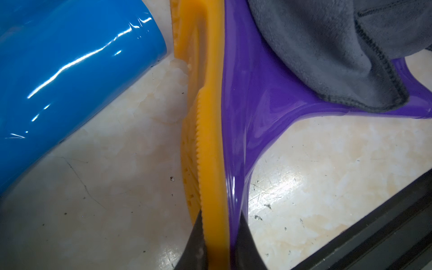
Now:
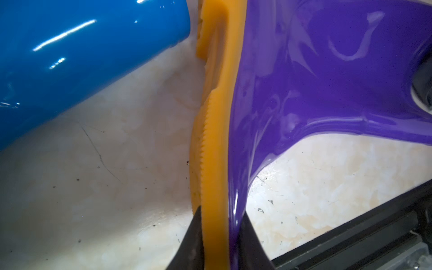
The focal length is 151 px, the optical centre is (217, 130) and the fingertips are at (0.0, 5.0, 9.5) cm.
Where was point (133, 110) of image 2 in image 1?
[113, 137]
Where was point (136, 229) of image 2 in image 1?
[126, 258]
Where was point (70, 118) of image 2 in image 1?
[56, 155]
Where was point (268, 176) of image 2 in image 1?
[259, 179]
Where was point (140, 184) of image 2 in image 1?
[126, 209]
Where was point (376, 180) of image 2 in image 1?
[387, 162]
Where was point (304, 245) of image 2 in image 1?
[318, 252]
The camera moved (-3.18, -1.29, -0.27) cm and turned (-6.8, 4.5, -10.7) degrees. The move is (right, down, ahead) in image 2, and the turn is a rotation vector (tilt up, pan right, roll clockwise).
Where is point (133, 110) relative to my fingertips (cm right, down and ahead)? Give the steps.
Same point in image 1: (113, 137)
Lens distortion: small
Without the rotation = (113, 137) rotated by (6.8, -4.5, 10.7) degrees = (96, 97)
Shift in x = 96 − 133 = -37 px
Pixels from centre = 96 − 217 = -121 px
Depth = (focal length × move right − pixels from centre × move ahead) ÷ shift = (151 × (-3.18) − (-121) × (-0.27)) ÷ (-37) = (-480.18 − 32.67) ÷ (-37) = -512.85 ÷ (-37) = 13.9 cm
Right of the camera = (x − centre x) × depth ÷ focal length = (133 − 217) × 13.9 ÷ 151 = -7.7 cm
Down from the camera = (y − centre y) × depth ÷ focal length = (110 − 130) × 13.9 ÷ 151 = -1.8 cm
Offset = (right, down, depth) − fingertips = (-7.7, -1.8, 13.9) − (0.0, 5.0, 9.5) = (-7.7, -6.8, 4.4) cm
Would the fingertips close on that exact spot? no
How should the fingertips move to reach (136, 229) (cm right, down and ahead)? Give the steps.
Same point in image 1: (126, 258)
Lens distortion: small
Without the rotation = (126, 258) rotated by (6.8, -4.5, 10.7) degrees = (97, 217)
Shift in x = 97 − 136 = -39 px
Pixels from centre = 97 − 217 = -120 px
Depth = (focal length × move right − pixels from centre × move ahead) ÷ shift = (151 × (-3.18) − (-120) × (-0.27)) ÷ (-39) = (-480.18 − 32.4) ÷ (-39) = -512.58 ÷ (-39) = 13.1 cm
Right of the camera ≈ -7.0 cm
Down from the camera ≈ 8.1 cm
Offset = (right, down, depth) − fingertips = (-7.0, 8.1, 13.1) − (0.0, 5.0, 9.5) = (-7.0, 3.1, 3.6) cm
Would the fingertips close on that exact spot? no
